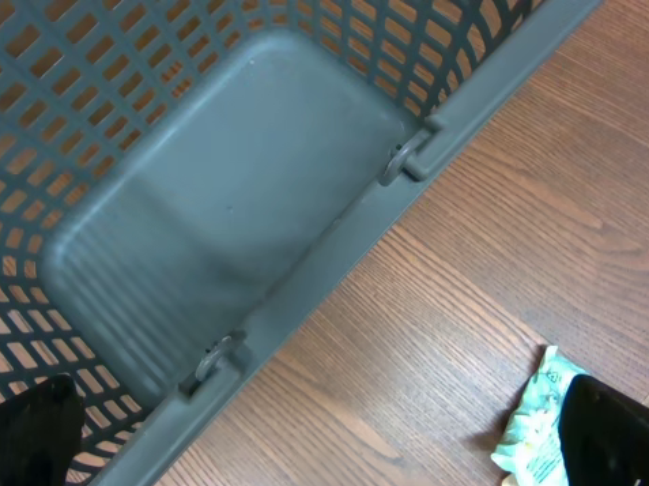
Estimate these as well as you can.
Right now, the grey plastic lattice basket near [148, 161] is forty centimetres from the gripper tips.
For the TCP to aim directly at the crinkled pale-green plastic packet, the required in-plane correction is eighteen centimetres right and twenty-three centimetres down.
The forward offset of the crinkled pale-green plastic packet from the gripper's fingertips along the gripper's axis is seventeen centimetres.
